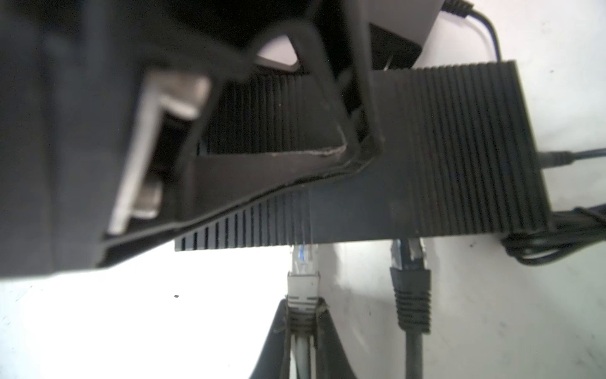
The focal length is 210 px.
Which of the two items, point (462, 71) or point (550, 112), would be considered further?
point (550, 112)

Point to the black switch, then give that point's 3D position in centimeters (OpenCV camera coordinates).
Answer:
[459, 147], at (6.1, -1.4, 8.2)

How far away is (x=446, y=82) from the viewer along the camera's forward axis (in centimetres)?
8.8

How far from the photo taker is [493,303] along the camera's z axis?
0.095 metres

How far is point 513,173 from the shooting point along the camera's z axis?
0.078 m

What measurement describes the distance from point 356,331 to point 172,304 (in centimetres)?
8.4

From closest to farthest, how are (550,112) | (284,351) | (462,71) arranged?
(284,351), (462,71), (550,112)

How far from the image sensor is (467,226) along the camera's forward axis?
75 mm

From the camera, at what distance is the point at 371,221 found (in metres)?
0.076

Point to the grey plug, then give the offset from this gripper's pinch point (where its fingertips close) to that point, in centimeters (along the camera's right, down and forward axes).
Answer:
(303, 279), offset (0.2, -1.6, -1.0)

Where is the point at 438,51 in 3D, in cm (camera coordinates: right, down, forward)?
(7.3, -6.7, 11.4)

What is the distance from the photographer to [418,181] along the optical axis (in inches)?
3.12

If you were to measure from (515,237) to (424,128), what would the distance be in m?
0.067

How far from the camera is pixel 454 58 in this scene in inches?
4.48

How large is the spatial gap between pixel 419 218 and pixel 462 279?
47 mm

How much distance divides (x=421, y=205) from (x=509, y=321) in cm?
7.0

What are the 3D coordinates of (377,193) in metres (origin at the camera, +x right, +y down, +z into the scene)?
(0.028, 0.003, 0.078)

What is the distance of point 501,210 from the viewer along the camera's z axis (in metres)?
0.076

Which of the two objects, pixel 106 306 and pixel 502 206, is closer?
pixel 502 206
